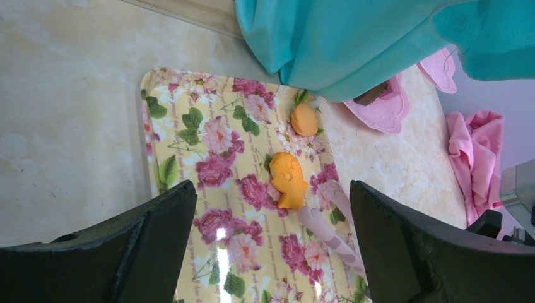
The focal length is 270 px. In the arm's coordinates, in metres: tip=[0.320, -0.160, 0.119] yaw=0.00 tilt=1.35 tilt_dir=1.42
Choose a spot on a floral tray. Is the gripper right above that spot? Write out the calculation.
Floral tray: at (258, 260)
Spot straight below the gripper: (200, 217)
Offset right in the image ~ 0.060 m
Offset up in the image ~ -0.031 m
Image right, in the arm's axes = (cos(yaw), sin(yaw)) = (cos(0.00), sin(0.00)) = (1.000, 0.000)
Image up, in the arm's axes = (-sin(yaw), cos(yaw)) = (0.000, 1.000)
Move = offset right * image right + offset up * image up = 0.060 * (1.000, 0.000) + (-0.031) * (0.000, 1.000) = (0.060, -0.031) m
Target = tip + move = (0.320, -0.160) + (0.060, -0.031) = (0.380, -0.191) m
Distance to move = sqrt(0.060**2 + (-0.031)**2) = 0.068 m
Lined up (within 0.02 m)? 0.068 >= 0.02, so no
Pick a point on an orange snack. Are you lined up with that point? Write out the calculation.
Orange snack: at (288, 182)
Spot straight below the gripper: (200, 217)
Offset right in the image ~ 0.082 m
Offset up in the image ~ 0.043 m
Image right, in the arm's axes = (cos(yaw), sin(yaw)) = (cos(0.00), sin(0.00)) = (1.000, 0.000)
Image up, in the arm's axes = (-sin(yaw), cos(yaw)) = (0.000, 1.000)
Move = offset right * image right + offset up * image up = 0.082 * (1.000, 0.000) + 0.043 * (0.000, 1.000) = (0.082, 0.043) m
Target = tip + move = (0.320, -0.160) + (0.082, 0.043) = (0.402, -0.117) m
Distance to move = sqrt(0.082**2 + 0.043**2) = 0.093 m
Lined up (within 0.02 m)? 0.093 >= 0.02, so no
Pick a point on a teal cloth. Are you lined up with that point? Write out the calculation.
Teal cloth: at (337, 45)
Spot straight below the gripper: (200, 217)
Offset right in the image ~ 0.058 m
Offset up in the image ~ 0.130 m
Image right, in the arm's axes = (cos(yaw), sin(yaw)) = (cos(0.00), sin(0.00)) = (1.000, 0.000)
Image up, in the arm's axes = (-sin(yaw), cos(yaw)) = (0.000, 1.000)
Move = offset right * image right + offset up * image up = 0.058 * (1.000, 0.000) + 0.130 * (0.000, 1.000) = (0.058, 0.130) m
Target = tip + move = (0.320, -0.160) + (0.058, 0.130) = (0.378, -0.030) m
Distance to move = sqrt(0.058**2 + 0.130**2) = 0.142 m
Lined up (within 0.02 m)? 0.142 >= 0.02, so no
